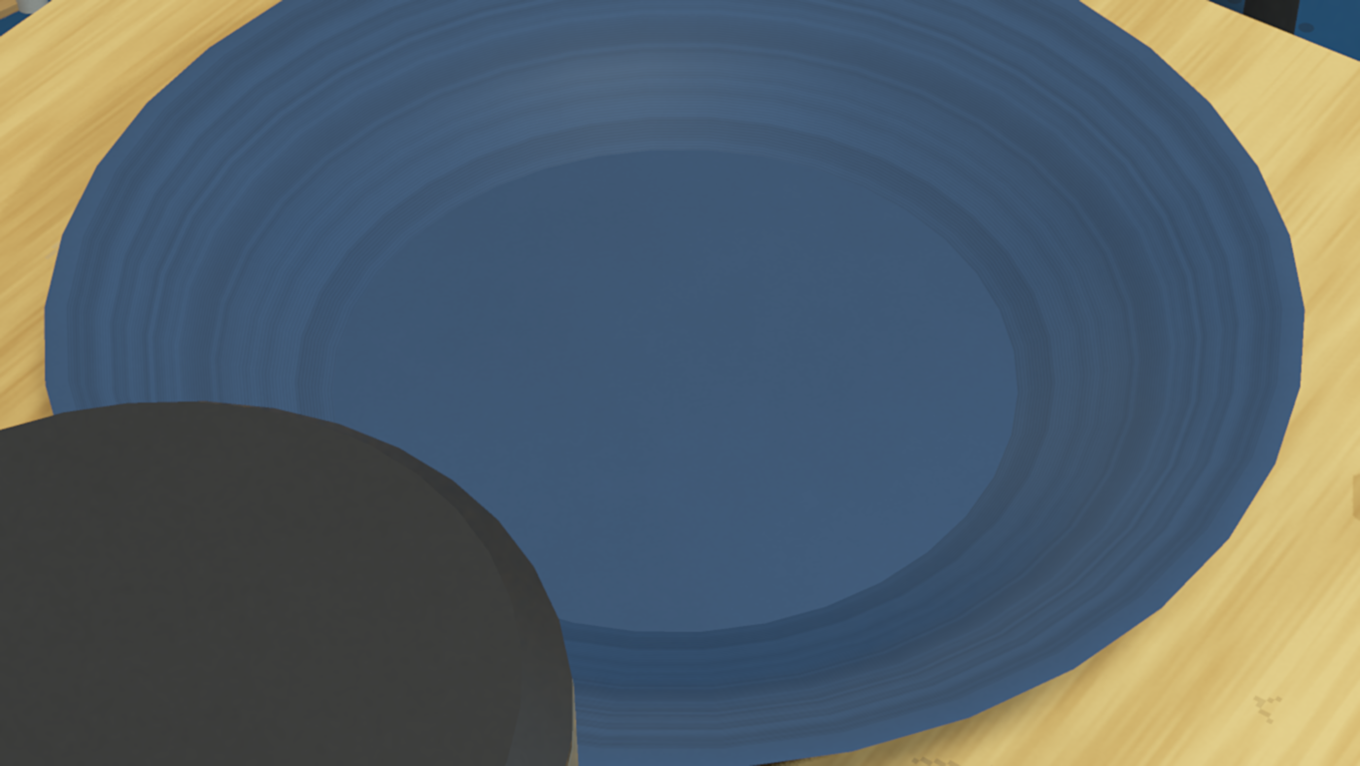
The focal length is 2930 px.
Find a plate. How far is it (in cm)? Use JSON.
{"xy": [729, 327], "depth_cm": 42.2}
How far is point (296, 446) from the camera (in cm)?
25.8
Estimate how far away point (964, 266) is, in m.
0.43
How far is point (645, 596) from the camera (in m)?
0.39
